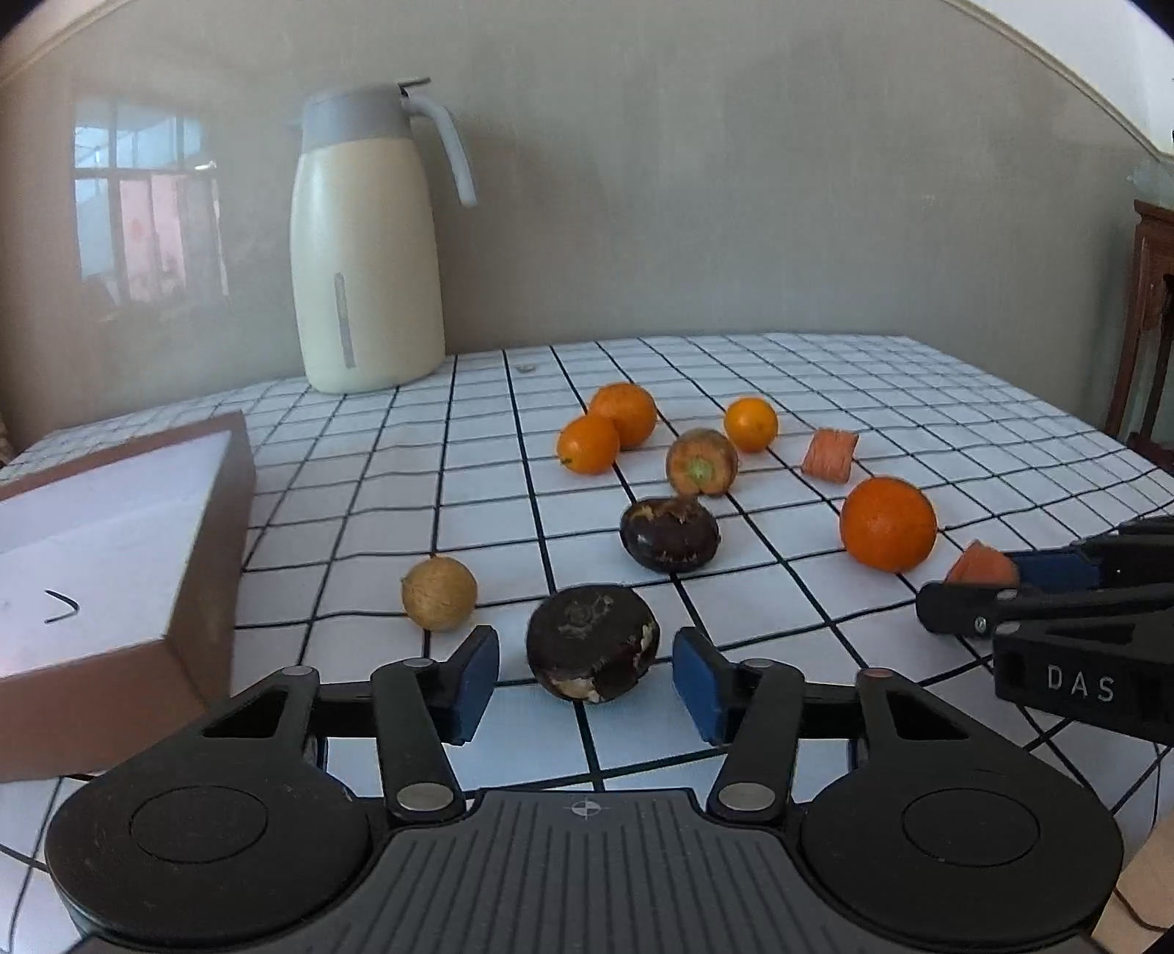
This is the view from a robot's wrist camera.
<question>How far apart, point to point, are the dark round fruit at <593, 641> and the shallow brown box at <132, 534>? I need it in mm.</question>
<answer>279</answer>
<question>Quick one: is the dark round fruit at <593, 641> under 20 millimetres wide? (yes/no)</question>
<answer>no</answer>
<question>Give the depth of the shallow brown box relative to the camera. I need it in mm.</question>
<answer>238</answer>
